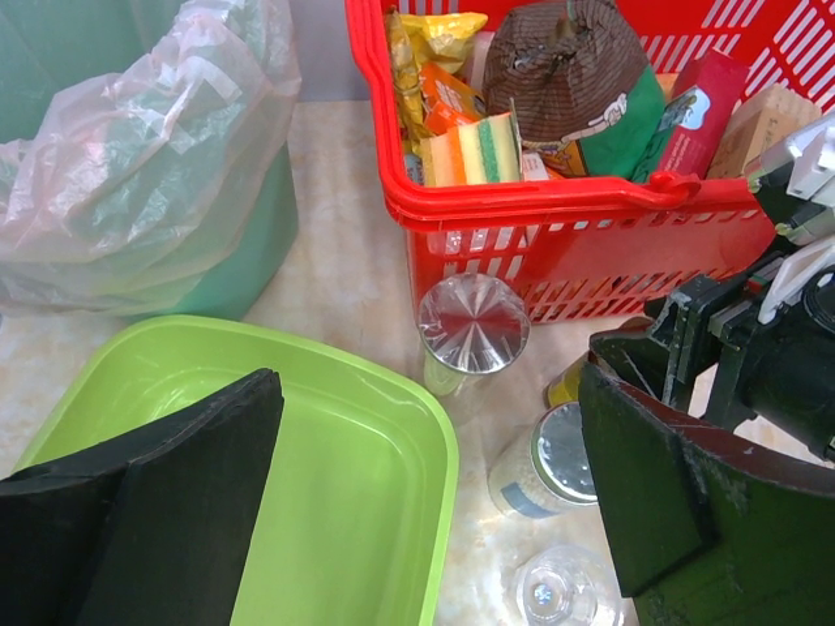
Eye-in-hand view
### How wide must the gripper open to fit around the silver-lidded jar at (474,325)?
Side to side, the width of the silver-lidded jar at (474,325) is about 69 mm.

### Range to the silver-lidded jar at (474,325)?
The photo places the silver-lidded jar at (474,325) at a depth of 311 mm.

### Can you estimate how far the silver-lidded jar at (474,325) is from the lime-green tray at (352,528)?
The actual distance between the lime-green tray at (352,528) and the silver-lidded jar at (474,325) is close to 199 mm.

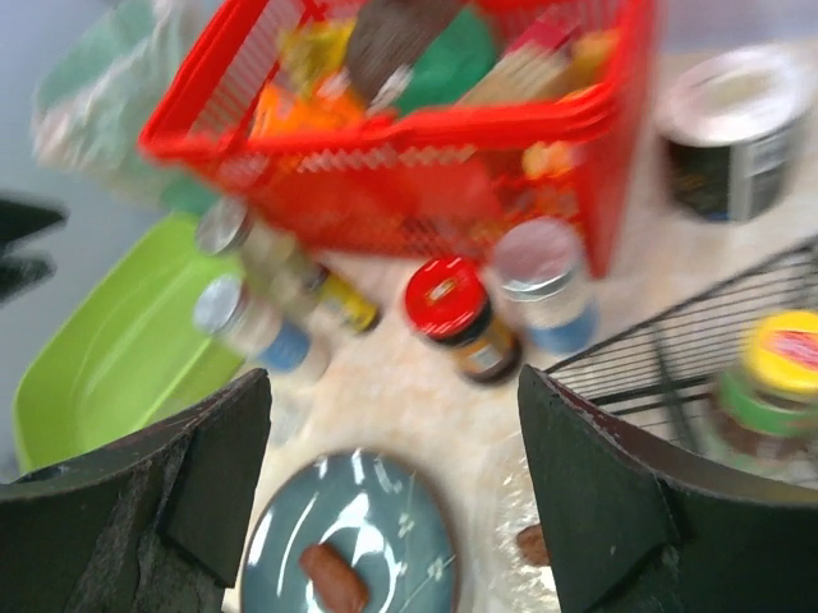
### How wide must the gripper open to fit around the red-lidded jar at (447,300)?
Side to side, the width of the red-lidded jar at (447,300) is about 52 mm.

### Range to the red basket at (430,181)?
The photo places the red basket at (430,181) at a depth of 380 mm.

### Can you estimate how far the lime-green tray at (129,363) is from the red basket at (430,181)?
The actual distance between the red basket at (430,181) and the lime-green tray at (129,363) is close to 578 mm.

